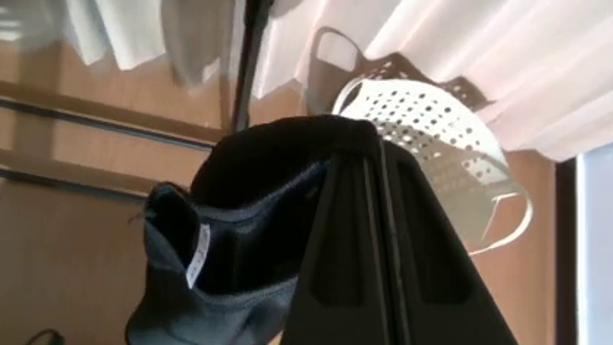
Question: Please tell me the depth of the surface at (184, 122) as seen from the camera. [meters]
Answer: 1.244

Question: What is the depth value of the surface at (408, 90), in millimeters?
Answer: 1042

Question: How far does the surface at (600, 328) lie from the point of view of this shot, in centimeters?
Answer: 114.0

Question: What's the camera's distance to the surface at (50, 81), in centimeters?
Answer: 121.2

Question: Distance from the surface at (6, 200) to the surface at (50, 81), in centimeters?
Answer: 31.3

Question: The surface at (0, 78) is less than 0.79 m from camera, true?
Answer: Nope.

